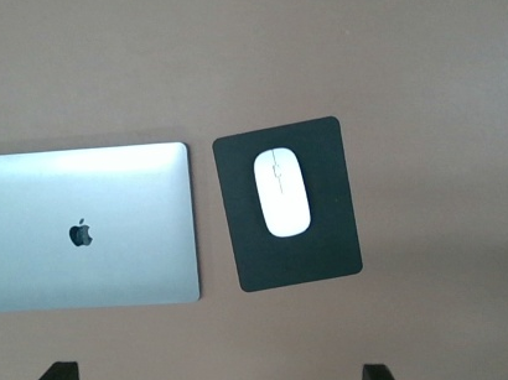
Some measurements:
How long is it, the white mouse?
Measured along its longest side, the white mouse is about 11.2 centimetres.
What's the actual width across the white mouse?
The white mouse measures 5.7 centimetres across.
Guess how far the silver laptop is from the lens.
From the viewpoint of this photo, the silver laptop is 63.2 centimetres away.
